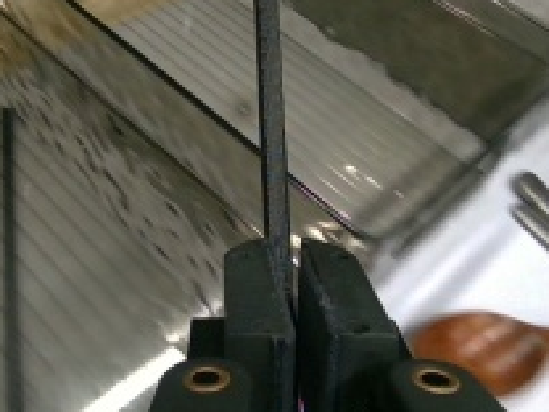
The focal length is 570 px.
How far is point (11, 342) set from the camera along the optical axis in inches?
9.27

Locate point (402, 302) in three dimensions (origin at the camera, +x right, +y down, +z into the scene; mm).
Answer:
(62, 48, 283)

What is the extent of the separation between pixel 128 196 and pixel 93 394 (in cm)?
8.8

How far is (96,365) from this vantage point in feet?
0.770

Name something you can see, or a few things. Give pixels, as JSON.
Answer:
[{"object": "black chopstick", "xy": [275, 106]}]

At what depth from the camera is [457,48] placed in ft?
1.081

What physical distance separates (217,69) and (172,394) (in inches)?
12.57

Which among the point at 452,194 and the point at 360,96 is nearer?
the point at 452,194

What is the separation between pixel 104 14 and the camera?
1.237 ft

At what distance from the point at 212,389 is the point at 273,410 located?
1.5 centimetres

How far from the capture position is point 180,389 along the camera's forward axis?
0.067 m

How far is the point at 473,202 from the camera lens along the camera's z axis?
1.083ft

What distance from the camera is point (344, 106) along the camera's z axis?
0.359 m

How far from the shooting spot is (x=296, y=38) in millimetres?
392

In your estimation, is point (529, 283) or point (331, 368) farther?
point (529, 283)

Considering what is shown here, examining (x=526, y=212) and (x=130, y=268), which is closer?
(x=130, y=268)

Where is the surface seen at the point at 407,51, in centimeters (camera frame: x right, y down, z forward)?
(7.8, -9.0, 35.2)

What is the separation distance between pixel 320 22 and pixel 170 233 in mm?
208
